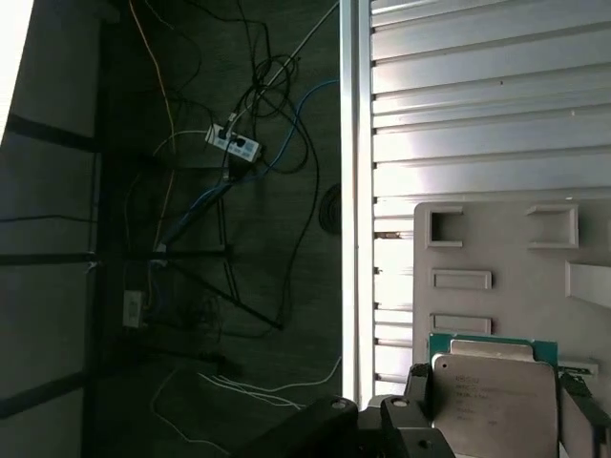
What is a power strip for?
It supplies mains power to several devices from one outlet.

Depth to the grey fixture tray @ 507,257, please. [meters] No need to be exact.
0.3 m.

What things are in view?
Gripper, processor, grey tray, ribbed metal surface, power strip, cables, floor.

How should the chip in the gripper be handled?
Hold it gently by its edges and avoid touching the contacts on its underside.

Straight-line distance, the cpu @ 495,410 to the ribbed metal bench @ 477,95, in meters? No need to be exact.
0.3 m.

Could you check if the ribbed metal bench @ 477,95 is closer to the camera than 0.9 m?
Yes.

